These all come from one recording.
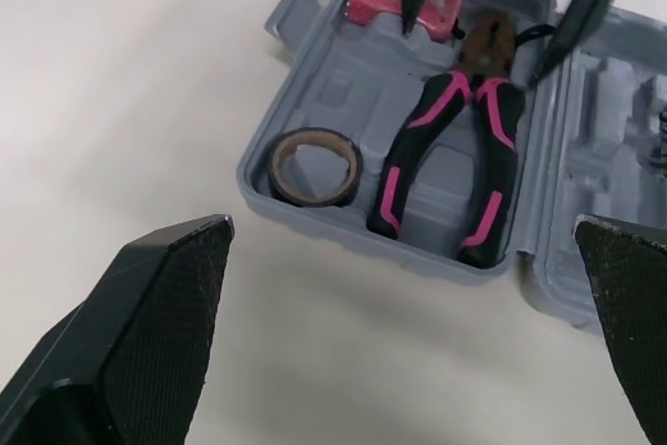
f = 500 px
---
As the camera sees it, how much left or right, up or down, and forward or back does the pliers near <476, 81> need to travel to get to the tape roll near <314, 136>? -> Left 0.081 m / down 0.030 m / back 0.020 m
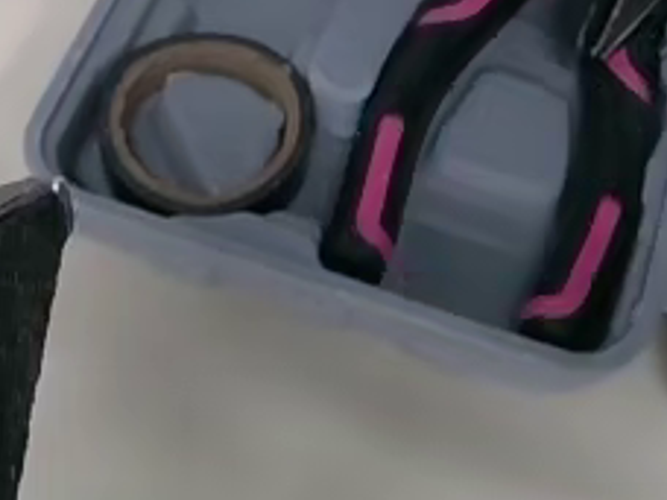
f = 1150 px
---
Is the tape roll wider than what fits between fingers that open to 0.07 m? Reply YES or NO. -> NO
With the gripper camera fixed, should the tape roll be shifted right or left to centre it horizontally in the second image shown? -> Right
